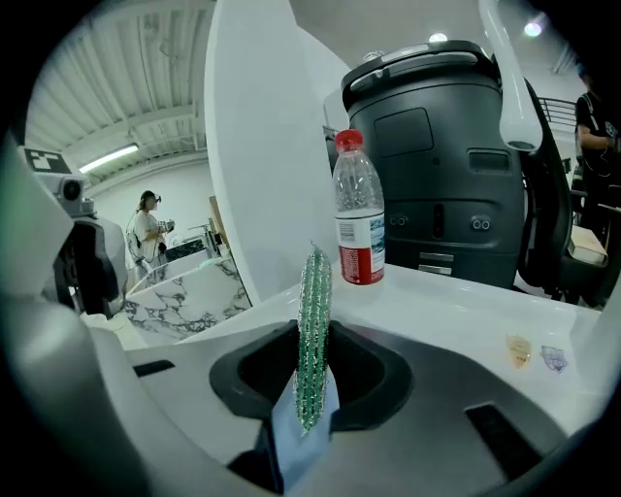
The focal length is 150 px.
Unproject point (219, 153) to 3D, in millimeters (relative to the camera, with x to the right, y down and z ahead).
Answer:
(-147, -149, 184)

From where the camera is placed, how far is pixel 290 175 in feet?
0.879

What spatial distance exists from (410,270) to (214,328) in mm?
316

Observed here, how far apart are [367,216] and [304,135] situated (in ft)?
0.814

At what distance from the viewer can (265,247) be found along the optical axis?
260 millimetres

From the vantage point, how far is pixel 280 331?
3.24 inches

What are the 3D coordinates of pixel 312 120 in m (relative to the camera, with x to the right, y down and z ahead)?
(0.000, -0.294, 0.274)

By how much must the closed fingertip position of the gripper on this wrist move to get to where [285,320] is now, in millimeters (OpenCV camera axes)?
(-32, 51, 89)

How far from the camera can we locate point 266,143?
22.6cm

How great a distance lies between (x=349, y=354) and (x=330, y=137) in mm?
895

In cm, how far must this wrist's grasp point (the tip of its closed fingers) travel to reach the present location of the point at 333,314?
10.5

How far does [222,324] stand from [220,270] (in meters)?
0.353

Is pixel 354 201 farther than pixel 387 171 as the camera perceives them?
No

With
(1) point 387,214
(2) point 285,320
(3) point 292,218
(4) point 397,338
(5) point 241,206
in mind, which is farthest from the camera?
(1) point 387,214

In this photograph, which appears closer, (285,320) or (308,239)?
(285,320)

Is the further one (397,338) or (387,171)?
(387,171)

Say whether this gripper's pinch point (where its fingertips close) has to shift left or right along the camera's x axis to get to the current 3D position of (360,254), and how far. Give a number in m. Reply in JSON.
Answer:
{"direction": "right", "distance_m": 0.065}

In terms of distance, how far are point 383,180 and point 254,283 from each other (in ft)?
1.466

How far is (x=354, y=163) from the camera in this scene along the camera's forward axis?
5.99 inches

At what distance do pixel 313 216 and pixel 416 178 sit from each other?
1.002 ft

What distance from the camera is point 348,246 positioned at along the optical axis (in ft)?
0.581

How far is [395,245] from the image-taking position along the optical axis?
432mm

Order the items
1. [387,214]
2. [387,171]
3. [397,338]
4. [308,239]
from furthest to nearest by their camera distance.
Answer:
[387,214] > [387,171] > [308,239] > [397,338]

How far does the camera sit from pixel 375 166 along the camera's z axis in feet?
1.314

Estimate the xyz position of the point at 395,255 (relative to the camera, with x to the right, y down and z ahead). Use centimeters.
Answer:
(27.0, 2.4, 44.1)

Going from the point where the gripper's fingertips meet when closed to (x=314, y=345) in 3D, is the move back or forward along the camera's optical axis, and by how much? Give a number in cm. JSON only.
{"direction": "back", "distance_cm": 1.9}

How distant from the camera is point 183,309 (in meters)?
0.395
